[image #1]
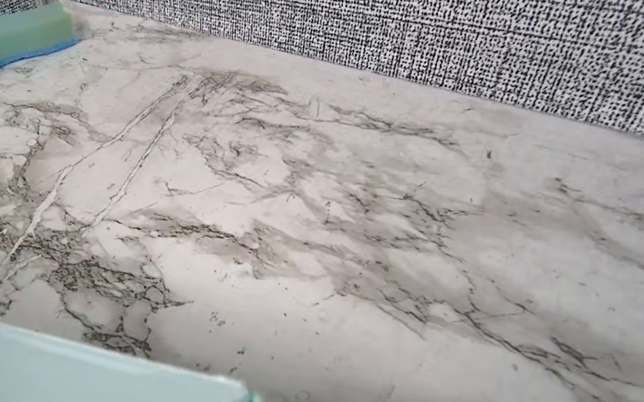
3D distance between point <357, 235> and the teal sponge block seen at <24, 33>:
426 mm
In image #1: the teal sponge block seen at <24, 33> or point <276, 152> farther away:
The teal sponge block seen at <24, 33>
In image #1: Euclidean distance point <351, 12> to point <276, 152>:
189 mm
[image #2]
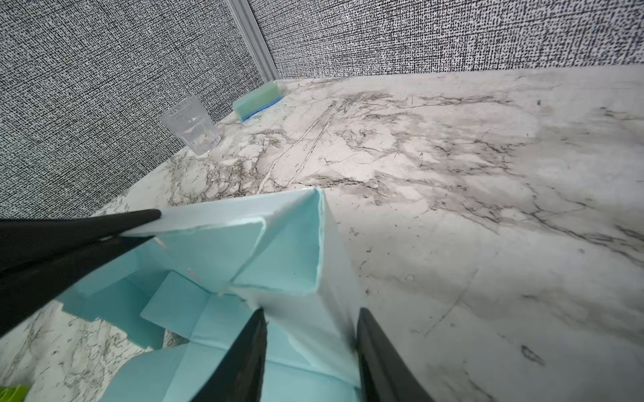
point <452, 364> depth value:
120 mm
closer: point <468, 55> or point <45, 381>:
Point <45, 381>
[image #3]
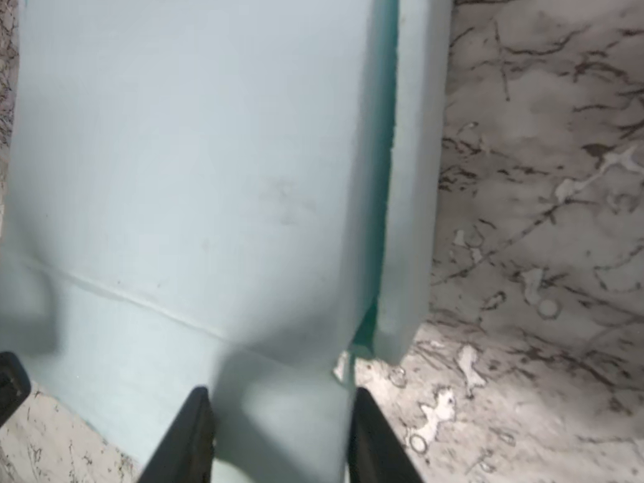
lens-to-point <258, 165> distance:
91 mm
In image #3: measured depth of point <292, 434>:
92 mm
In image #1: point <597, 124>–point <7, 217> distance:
442 mm
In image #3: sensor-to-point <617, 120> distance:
101 mm
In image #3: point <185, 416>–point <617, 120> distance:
113 mm
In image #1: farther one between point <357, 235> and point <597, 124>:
Point <597, 124>
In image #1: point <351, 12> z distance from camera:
467 mm
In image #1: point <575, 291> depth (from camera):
266 mm
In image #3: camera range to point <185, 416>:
86 mm
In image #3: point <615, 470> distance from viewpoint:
117 mm
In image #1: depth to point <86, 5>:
581 mm
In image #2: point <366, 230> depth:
198 mm
